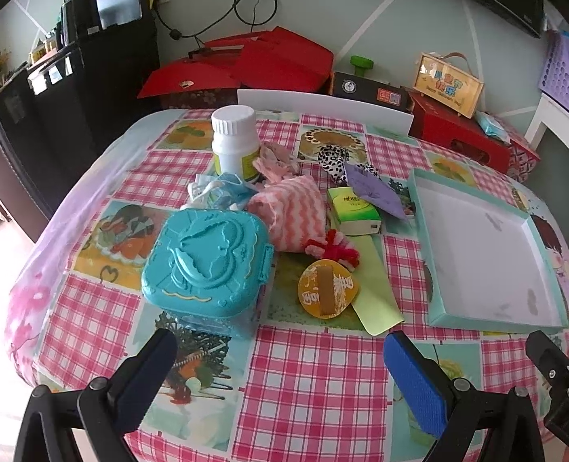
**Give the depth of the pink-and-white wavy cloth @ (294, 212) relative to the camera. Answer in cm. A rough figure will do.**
About 23cm.

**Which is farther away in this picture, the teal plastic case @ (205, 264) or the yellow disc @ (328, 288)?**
The yellow disc.

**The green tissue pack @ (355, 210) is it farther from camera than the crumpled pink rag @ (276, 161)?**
No.

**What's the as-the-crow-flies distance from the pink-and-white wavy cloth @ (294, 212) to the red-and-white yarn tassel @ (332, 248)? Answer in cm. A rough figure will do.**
About 5cm.

